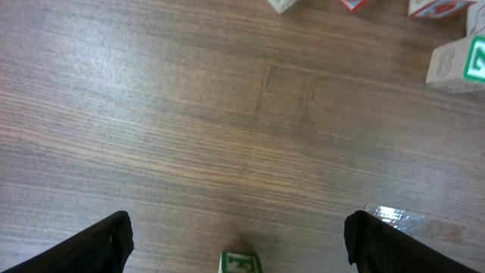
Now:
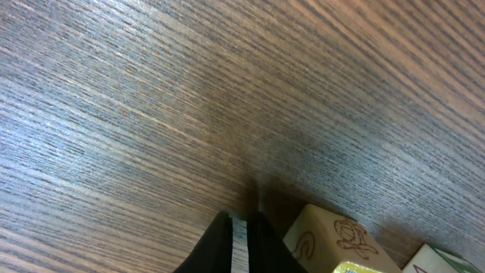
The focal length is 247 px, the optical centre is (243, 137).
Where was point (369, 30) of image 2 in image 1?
[126, 159]
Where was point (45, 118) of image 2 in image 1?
out of view
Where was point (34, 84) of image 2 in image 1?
out of view
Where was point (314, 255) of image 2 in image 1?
moved
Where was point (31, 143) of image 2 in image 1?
out of view
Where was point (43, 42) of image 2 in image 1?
out of view
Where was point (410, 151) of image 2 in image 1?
[179, 204]
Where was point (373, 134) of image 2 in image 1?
[154, 202]
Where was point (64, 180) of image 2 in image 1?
out of view
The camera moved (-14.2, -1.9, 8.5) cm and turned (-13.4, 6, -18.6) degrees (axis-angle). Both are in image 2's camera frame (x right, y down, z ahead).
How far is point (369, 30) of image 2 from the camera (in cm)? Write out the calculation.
Same point in image 1: (126, 159)
Lens distortion: small
With the camera's turn undone = (126, 159) rotated by (13.4, -6, 18.6) degrees = (98, 55)
Parallax in x = 98 - 369 = -271 px
Pixels from centre = 98 - 243 = -145 px
Depth = (focal length * move right - pixels from centre * move ahead) / parallax = (247 * (-14.2) - (-145) * 8.5) / (-271) = (-3507.4 - (-1232.5)) / (-271) = -2274.9 / (-271) = 8.4 cm
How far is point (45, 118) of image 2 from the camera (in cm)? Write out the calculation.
Same point in image 1: out of view, so can't triangulate
Depth by eye: about 8.0 cm
